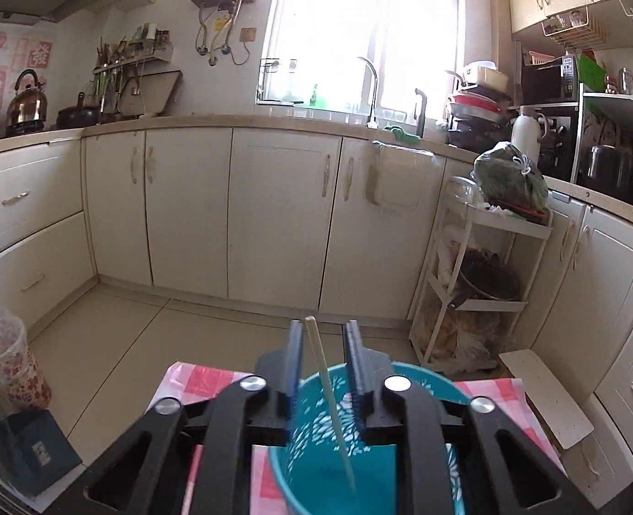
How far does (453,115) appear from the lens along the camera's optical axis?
114.1cm

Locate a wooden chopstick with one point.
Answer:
(329, 400)

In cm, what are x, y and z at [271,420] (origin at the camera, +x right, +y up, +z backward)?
(-1.2, -4.5, -6.8)

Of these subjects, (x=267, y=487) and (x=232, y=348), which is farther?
(x=232, y=348)

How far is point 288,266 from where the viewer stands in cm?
104.3

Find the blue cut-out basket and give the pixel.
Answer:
(317, 500)

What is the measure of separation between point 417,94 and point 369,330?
109.4 cm

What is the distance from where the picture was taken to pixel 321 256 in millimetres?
1021

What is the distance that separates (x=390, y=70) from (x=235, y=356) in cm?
156.9

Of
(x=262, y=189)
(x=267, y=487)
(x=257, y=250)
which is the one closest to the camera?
(x=267, y=487)

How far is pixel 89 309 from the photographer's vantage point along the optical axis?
0.950m

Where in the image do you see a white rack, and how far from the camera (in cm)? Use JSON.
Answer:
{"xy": [494, 306], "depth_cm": 78.9}

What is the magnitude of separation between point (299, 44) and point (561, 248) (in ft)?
5.043

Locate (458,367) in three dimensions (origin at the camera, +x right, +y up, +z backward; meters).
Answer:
(0.492, -0.382, -0.843)

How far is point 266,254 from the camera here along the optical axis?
3.370 feet

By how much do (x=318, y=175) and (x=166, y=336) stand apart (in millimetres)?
811

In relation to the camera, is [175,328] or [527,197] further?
[175,328]

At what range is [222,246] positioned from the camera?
3.344ft

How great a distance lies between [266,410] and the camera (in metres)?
0.072

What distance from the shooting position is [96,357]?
74.0 centimetres
